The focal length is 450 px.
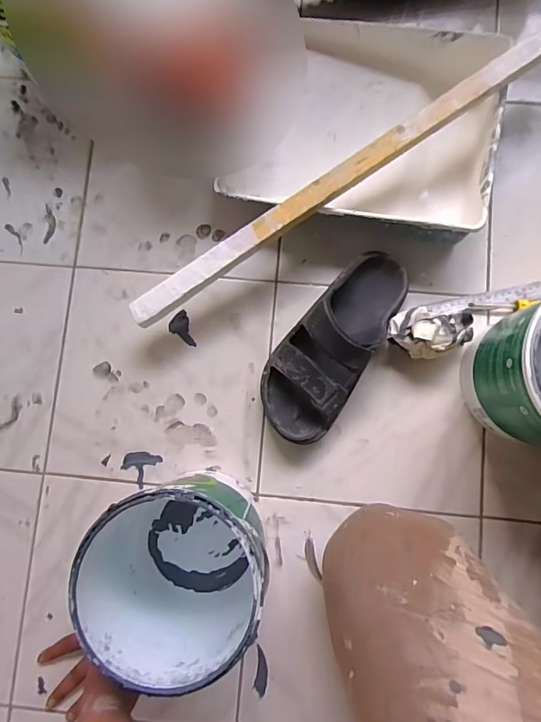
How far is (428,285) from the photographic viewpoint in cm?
64.8

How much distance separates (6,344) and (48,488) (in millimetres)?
216

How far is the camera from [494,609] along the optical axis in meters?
0.419

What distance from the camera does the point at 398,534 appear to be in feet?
1.589

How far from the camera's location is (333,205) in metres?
0.614

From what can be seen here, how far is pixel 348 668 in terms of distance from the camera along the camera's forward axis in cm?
44.9

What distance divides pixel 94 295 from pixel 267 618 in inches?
20.30

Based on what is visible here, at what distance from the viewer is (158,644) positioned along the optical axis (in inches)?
19.77

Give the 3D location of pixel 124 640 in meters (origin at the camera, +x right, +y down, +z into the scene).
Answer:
(-0.153, 0.293, 0.471)

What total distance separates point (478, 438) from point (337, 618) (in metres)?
0.306

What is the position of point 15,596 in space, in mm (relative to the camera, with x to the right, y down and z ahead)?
(-354, 326, 624)

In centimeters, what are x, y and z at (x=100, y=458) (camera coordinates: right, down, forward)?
(-24.1, 13.8, 63.7)

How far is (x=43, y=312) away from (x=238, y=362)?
0.296 meters

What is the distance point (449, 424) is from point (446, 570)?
220mm

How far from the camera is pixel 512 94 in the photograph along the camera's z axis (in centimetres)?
67.1

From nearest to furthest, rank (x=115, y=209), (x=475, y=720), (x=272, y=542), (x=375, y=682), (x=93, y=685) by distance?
1. (x=475, y=720)
2. (x=375, y=682)
3. (x=93, y=685)
4. (x=272, y=542)
5. (x=115, y=209)

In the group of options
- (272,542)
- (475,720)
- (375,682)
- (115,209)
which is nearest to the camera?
(475,720)

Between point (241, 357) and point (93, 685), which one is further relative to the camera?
point (241, 357)

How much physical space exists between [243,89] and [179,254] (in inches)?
11.62

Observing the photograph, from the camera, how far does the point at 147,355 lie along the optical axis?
647 mm

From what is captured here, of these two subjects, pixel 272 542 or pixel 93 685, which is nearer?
pixel 93 685

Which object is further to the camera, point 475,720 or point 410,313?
point 410,313

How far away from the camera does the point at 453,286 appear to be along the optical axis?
0.647m
